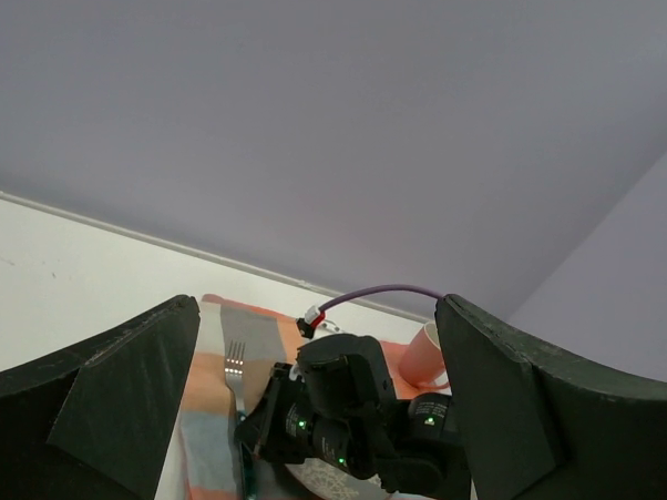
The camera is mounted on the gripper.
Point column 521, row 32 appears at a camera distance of 67.6 centimeters.
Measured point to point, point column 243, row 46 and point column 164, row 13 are 10.7 centimeters apart.
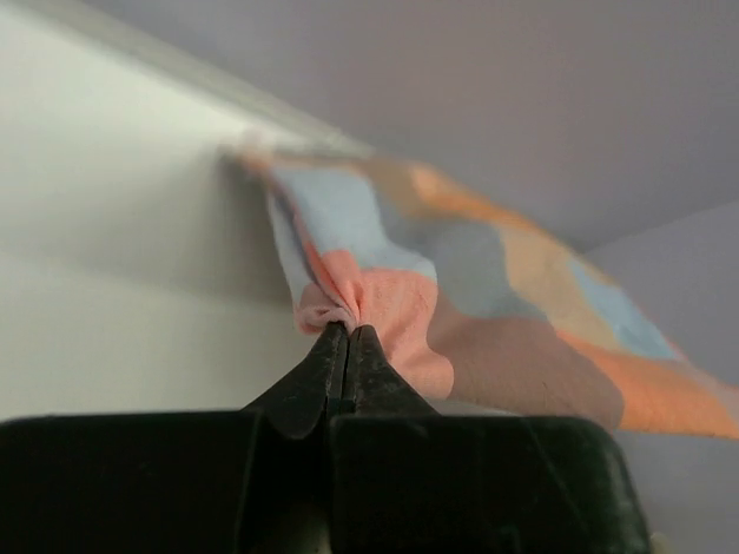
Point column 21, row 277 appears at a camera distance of 29.4 centimeters.
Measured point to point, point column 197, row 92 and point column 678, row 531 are 83.9 centimeters apart.
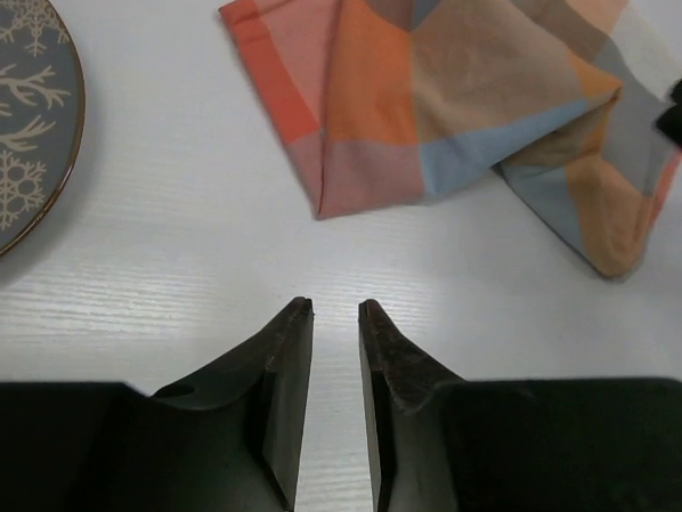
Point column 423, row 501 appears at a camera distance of 5.1 centimeters.
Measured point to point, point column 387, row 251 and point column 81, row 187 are 18.2 centimeters apart.
